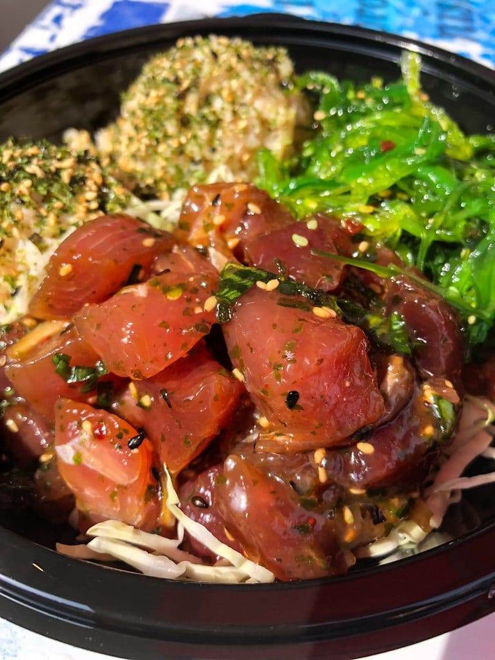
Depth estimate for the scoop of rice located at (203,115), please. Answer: ~20.8 centimeters
